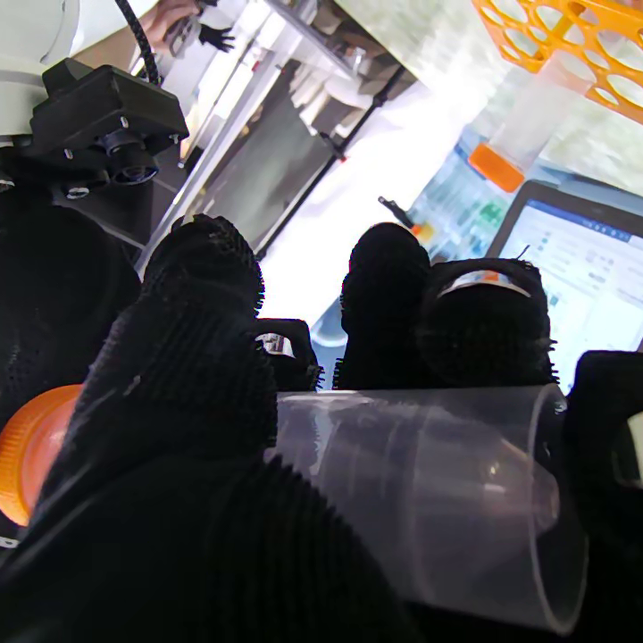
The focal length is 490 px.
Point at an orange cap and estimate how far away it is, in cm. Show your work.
Pixel: (487, 162)
Endpoints: (474, 151), (519, 187)
Size in pixels = √((519 - 474)² + (187 - 151)²) = 58 px
True size ≈ 3.4 cm
Distance from the camera = focal length · true size / size in pixels = 490 · 3.4 / 58 = 28.7 cm
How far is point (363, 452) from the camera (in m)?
0.090
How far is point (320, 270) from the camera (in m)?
1.238
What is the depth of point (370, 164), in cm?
131.4
